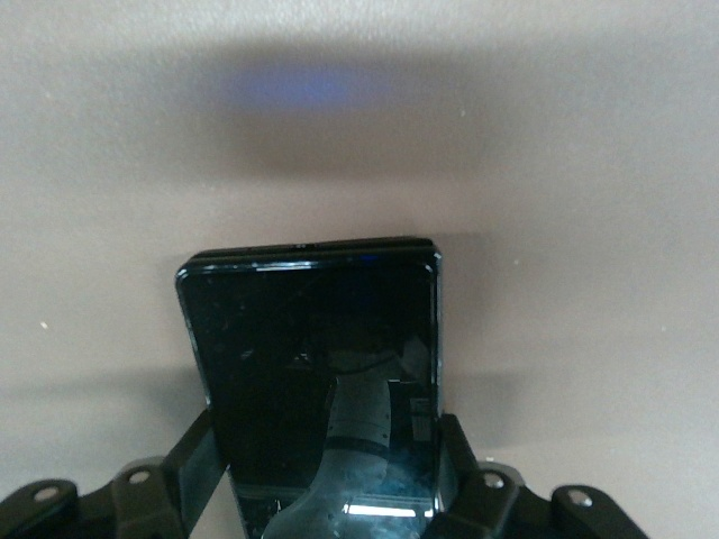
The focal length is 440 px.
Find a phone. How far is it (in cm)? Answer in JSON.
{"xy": [316, 337], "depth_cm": 11.9}
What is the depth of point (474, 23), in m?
0.098
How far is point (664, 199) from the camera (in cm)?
11.6
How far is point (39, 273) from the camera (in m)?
0.123
